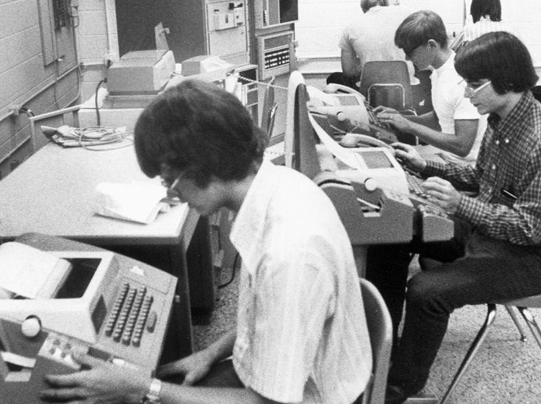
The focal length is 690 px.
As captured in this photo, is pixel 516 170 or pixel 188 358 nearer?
pixel 188 358

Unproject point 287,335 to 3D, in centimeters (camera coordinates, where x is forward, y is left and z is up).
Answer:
(108, -3, -21)

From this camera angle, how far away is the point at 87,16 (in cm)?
427

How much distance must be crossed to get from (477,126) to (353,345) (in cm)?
180

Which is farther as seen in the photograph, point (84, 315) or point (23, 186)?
point (23, 186)

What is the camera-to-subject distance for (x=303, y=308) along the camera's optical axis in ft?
3.54

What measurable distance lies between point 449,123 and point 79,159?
1537 mm

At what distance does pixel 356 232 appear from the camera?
6.88ft

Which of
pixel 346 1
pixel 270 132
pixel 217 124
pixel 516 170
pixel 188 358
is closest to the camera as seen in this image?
pixel 217 124

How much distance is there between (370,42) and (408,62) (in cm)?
54

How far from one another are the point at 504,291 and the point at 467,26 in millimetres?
2842

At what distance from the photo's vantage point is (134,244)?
1.84 meters

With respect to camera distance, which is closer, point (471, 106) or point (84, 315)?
point (84, 315)

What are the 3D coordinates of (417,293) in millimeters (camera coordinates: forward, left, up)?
(2030, -430, -269)

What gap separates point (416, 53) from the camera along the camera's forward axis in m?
3.03

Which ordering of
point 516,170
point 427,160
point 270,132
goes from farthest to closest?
point 270,132
point 427,160
point 516,170

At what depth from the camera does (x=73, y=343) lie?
1.26 meters

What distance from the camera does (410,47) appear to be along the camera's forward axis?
3.02 meters

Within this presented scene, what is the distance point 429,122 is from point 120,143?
4.74 feet

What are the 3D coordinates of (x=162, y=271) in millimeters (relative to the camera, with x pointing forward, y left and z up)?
(1694, 266, -171)

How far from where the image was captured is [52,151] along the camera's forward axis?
2603 millimetres

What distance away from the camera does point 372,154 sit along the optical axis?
2.37 metres

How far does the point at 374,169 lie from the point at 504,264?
0.49 m
